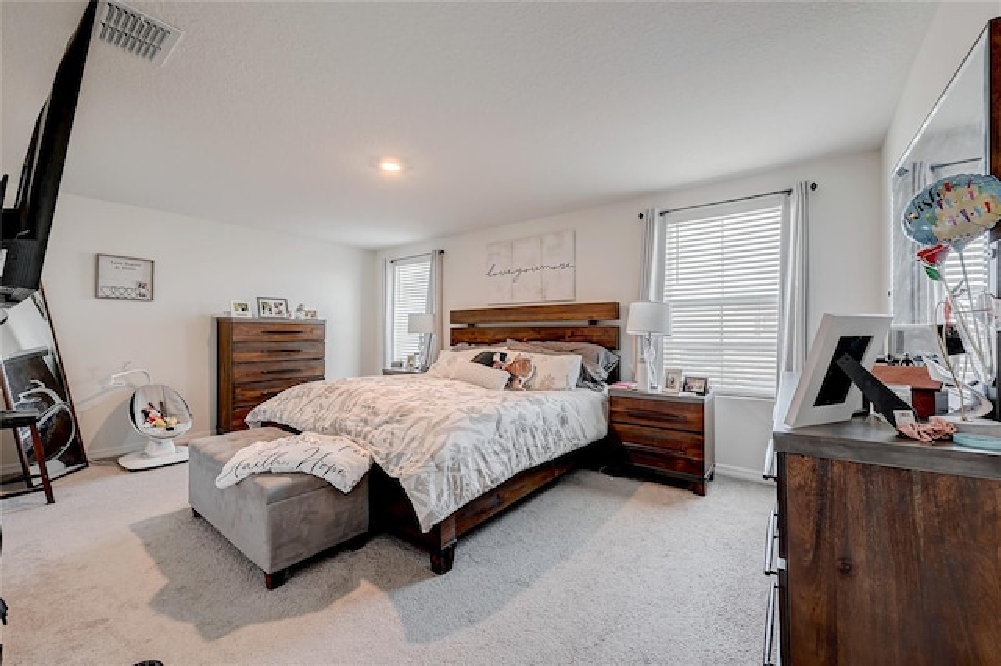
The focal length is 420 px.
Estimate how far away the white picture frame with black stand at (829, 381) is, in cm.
99.2
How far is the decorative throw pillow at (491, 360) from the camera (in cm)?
367.6
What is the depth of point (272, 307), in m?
4.953
